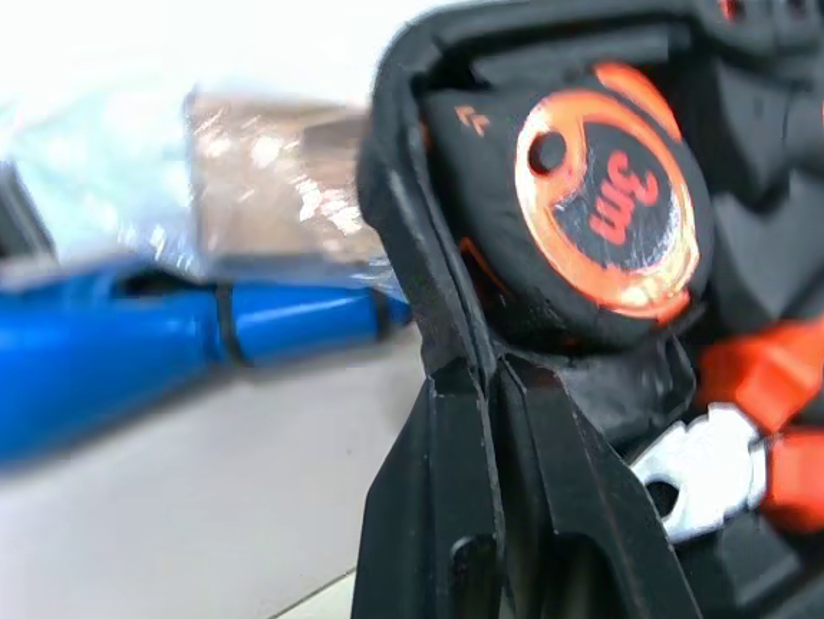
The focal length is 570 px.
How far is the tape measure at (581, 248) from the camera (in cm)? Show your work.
True size: about 4.6 cm
Edge pixels: (555, 90), (597, 344)
Size in the image = sqrt((597 - 555)^2 + (344 - 90)^2) = 257 px
Distance = focal length * true size / size in the image = 570 * 4.6 / 257 = 10.2 cm
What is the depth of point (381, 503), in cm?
6.5
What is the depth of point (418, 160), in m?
0.090
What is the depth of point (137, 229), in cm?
23.3
